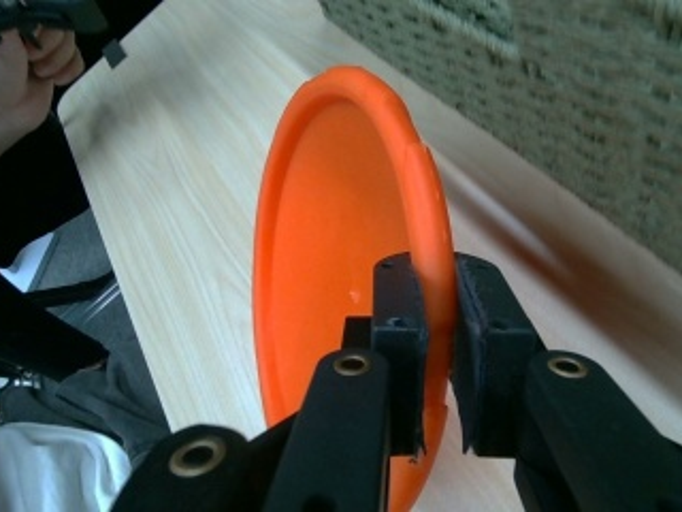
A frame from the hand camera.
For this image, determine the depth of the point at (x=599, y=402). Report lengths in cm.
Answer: That's 5.7 cm.
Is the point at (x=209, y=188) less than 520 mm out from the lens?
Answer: Yes.
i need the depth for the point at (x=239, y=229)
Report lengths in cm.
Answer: 31.8 cm, roughly.
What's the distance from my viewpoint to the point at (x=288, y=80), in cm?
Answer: That's 35.9 cm.
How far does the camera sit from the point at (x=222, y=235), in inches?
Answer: Around 12.7 in.
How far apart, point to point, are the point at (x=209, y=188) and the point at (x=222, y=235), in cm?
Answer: Just about 4.8 cm.
